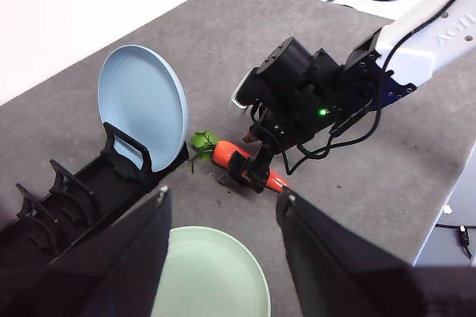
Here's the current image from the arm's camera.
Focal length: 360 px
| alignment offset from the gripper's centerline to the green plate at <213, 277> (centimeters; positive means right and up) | (-1.5, -27.3) |
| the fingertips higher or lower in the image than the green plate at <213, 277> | higher |
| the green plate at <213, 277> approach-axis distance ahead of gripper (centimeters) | 25.3 |
